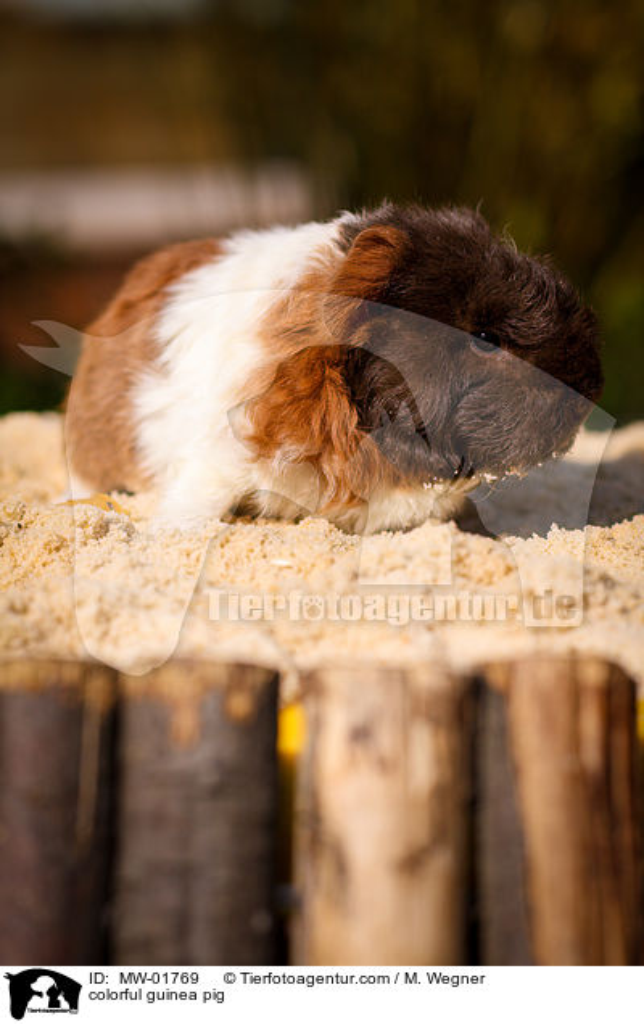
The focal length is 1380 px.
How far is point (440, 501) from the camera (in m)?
0.575
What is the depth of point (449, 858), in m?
0.417
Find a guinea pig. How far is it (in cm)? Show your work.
Position in the image: (332, 372)
Edge pixels: (71, 401), (593, 338)
Size in pixels = sqrt((593 - 71)^2 + (401 - 338)^2) = 526 px
Physical size: about 21.0 cm
Depth = focal length * physical size / size in pixels = 1380 * 21.0 / 526 = 55.1 cm
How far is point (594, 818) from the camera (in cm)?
41.8
